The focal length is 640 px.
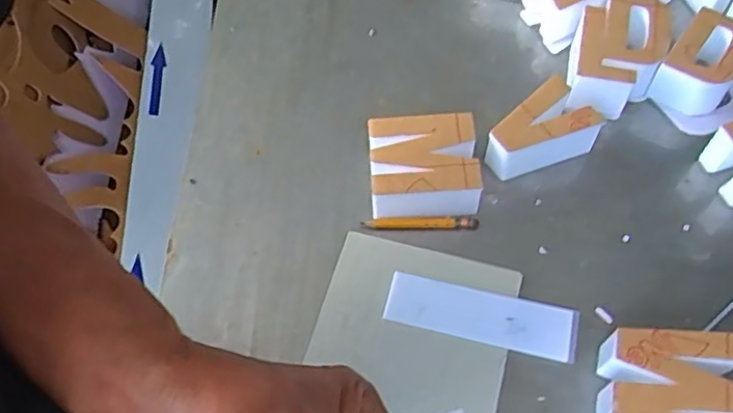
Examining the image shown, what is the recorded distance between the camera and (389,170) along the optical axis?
1.607ft

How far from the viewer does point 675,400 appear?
1.295 ft

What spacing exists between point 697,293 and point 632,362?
10.6 centimetres

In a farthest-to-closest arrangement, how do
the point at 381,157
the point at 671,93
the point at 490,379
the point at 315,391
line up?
the point at 671,93 → the point at 381,157 → the point at 490,379 → the point at 315,391

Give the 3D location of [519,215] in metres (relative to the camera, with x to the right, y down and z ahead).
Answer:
(0.123, 0.007, 0.515)

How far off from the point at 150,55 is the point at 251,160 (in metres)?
1.132

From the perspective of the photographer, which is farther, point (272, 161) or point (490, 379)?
point (272, 161)

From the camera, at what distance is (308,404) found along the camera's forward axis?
25.3 cm

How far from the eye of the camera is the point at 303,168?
1.794ft

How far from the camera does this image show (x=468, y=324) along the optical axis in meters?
0.463

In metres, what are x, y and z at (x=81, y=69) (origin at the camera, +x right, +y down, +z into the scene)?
(-0.644, -0.311, 1.448)

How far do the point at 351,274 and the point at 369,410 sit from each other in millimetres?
216

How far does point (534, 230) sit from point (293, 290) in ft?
0.638

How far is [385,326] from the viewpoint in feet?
1.542

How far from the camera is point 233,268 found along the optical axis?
1.657 feet

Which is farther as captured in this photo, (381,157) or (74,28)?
(74,28)

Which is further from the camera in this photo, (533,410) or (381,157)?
(381,157)

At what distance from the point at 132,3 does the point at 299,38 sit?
132.6 centimetres

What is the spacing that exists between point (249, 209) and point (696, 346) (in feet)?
1.119

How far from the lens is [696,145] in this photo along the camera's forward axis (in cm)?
54.7

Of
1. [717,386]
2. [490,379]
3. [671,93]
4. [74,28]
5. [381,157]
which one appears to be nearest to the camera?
[717,386]

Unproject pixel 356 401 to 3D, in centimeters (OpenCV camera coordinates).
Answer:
(-0.4, 8.4, 27.8)

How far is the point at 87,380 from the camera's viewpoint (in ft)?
0.837
